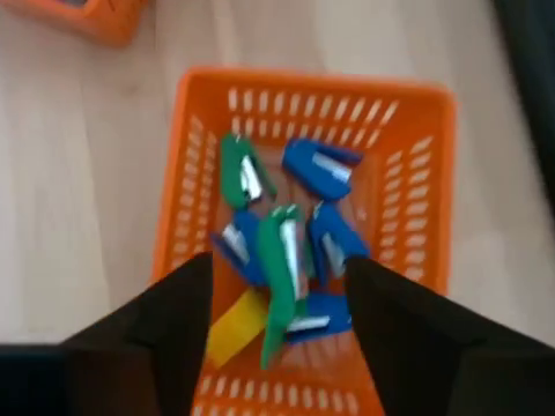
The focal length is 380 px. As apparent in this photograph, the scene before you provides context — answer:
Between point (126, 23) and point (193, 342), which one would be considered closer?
point (193, 342)

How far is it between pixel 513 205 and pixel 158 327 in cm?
20.4

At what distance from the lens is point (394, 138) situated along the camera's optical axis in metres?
0.18

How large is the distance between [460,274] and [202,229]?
134 mm

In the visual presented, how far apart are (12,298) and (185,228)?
0.374 feet

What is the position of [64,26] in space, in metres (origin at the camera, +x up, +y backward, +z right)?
(0.104, -0.203, -0.121)

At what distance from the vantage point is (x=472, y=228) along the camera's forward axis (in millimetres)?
204

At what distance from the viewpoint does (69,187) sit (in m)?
0.20

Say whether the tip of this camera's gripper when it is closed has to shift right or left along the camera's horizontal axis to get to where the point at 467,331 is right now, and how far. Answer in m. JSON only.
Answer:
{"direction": "right", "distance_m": 0.030}

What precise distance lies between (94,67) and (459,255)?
0.741 ft

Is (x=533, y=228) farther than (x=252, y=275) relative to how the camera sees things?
Yes

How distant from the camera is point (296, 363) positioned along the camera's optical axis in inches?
7.48

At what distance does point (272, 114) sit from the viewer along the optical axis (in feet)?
0.59

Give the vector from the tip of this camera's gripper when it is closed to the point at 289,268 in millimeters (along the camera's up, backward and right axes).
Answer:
(-9, -61, 3)

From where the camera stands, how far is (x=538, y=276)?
20.2 centimetres

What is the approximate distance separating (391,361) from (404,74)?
175mm

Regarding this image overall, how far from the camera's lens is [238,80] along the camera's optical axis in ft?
0.52

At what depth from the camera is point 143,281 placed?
19.5 cm

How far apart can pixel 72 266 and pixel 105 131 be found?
0.08 m

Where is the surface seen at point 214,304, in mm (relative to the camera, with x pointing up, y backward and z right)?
(-50, -193, -33)

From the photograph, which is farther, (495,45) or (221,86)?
(495,45)

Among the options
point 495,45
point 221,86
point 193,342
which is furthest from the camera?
point 495,45

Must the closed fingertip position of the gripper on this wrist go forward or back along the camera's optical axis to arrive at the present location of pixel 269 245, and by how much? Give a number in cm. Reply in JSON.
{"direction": "forward", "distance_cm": 6.2}

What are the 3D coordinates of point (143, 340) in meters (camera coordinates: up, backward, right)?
(-0.021, -0.059, -0.021)

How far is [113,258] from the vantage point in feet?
0.64

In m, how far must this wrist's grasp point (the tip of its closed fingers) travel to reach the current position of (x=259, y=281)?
0.07

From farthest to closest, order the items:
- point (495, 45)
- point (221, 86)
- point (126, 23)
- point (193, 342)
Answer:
point (495, 45)
point (126, 23)
point (221, 86)
point (193, 342)
